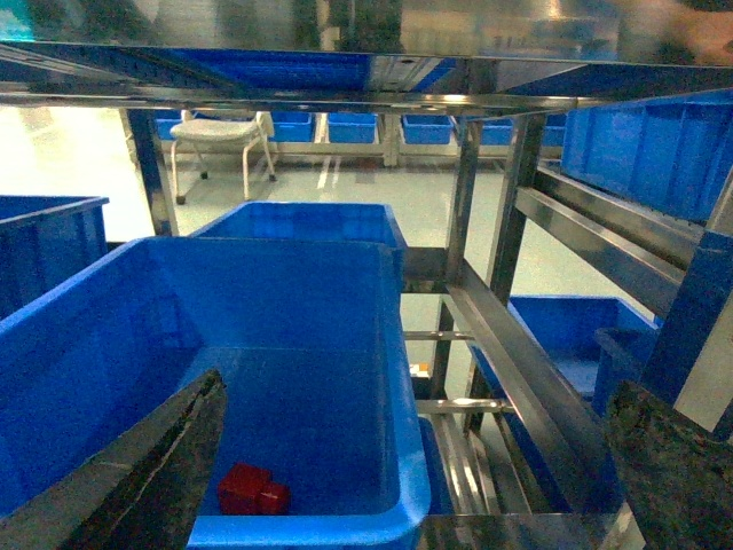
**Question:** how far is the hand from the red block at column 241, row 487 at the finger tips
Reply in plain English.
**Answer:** The straight-line distance between the gripper tips and the red block at column 241, row 487 is 0.344 metres.

